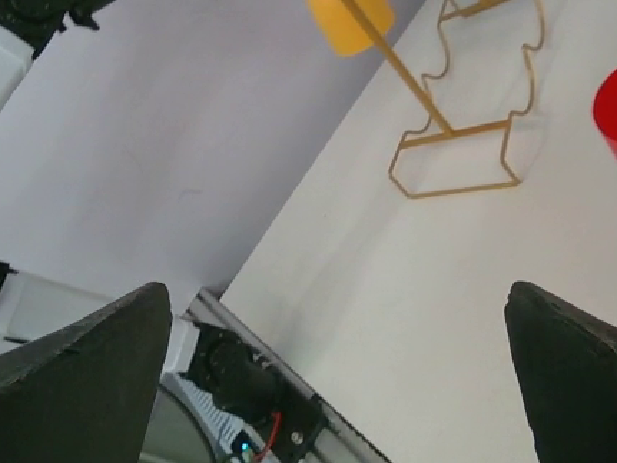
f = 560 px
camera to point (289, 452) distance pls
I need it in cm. The depth is 62.3 cm.
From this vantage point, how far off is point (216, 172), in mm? Estimated at 911 mm.
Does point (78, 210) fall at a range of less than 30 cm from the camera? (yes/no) No
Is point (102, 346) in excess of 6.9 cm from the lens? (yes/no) Yes
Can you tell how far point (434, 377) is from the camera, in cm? Somewhere near 54.8 cm.
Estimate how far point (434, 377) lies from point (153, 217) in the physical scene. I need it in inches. About 20.4 in, straight-line.
